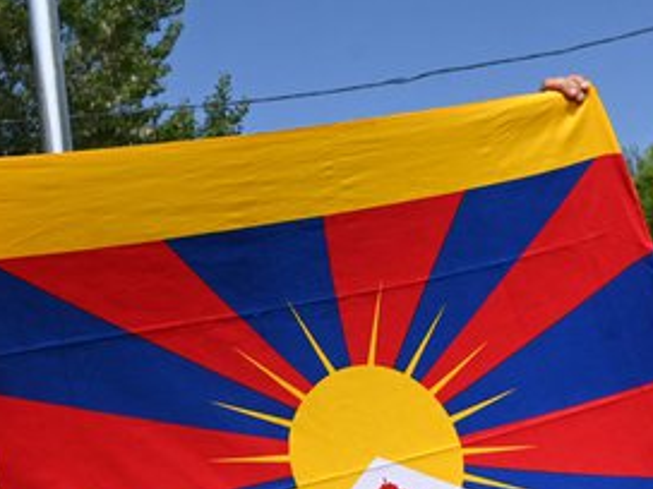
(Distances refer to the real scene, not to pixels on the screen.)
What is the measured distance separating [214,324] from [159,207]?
0.28 meters

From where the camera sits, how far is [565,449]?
2.83 m

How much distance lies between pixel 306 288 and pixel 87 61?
1637 centimetres

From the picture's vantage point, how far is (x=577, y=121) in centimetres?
308

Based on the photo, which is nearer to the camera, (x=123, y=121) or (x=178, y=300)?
(x=178, y=300)

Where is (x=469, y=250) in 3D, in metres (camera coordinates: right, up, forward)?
(0.34, -0.02, 2.91)

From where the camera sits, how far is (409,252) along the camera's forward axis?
286 centimetres

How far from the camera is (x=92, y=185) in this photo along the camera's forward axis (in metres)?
2.55

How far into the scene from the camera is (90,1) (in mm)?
19026

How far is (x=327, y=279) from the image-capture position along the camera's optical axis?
2.77 m

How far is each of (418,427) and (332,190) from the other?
58cm

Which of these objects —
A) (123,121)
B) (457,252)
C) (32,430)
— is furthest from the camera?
(123,121)

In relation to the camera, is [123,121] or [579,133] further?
[123,121]

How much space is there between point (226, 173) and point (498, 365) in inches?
30.4

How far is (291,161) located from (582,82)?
823mm

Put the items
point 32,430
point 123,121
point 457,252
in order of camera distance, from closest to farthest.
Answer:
point 32,430 → point 457,252 → point 123,121

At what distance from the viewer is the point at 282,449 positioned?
8.62ft

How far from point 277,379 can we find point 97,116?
15473mm

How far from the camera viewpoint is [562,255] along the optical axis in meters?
2.98

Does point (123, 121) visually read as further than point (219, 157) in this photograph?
Yes

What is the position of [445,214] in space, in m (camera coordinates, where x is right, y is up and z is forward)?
(0.28, 0.07, 2.92)

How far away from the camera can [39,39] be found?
6914 mm

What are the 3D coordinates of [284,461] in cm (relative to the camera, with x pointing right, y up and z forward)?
(-9, -47, 262)
